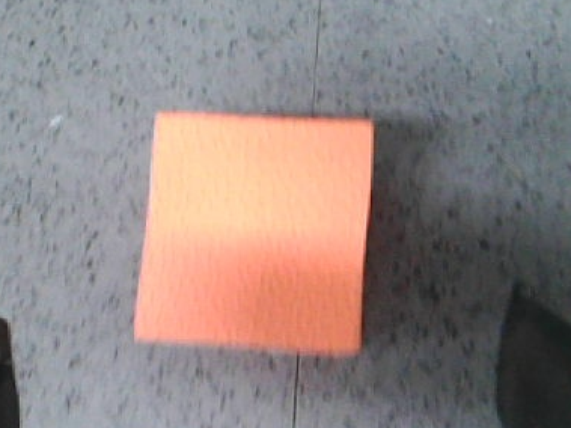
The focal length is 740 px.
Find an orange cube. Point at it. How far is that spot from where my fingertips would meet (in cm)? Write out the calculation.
Where the fingertips would meet: pixel (262, 364), depth ≈ 11.7 cm
Orange cube: pixel (253, 259), depth ≈ 19.5 cm
Ahead = object depth - fingertip depth = 19.5 - 11.7 = 7.8 cm
Right of the fingertips ≈ 0.0 cm
Down from the fingertips ≈ -0.6 cm
Total distance = √(ahead² + right² + down²) = √(7.8² + 0.0² + (-0.6)²) = 7.8 cm
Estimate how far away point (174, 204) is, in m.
0.201
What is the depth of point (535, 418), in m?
0.103
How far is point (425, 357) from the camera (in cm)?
24.2
